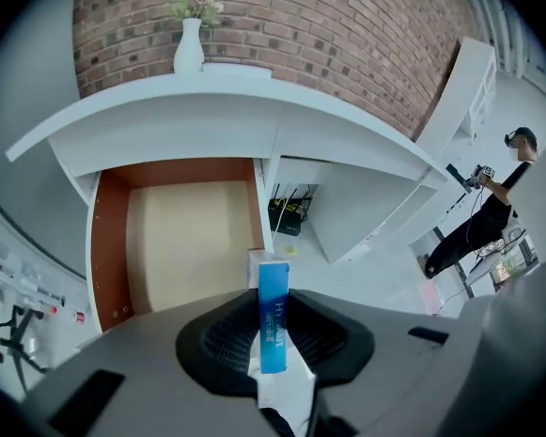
Check whether the distance from the camera to the point at 268,177 is below 9 cm.
Answer: no
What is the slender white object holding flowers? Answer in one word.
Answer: Vase
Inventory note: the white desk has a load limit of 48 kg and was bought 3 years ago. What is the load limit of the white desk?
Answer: 48 kg
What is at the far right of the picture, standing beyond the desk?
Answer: A person in dark clothes
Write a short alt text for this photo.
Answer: A gripper holds a blue and white box in front of a white desk with an open, empty drawer.
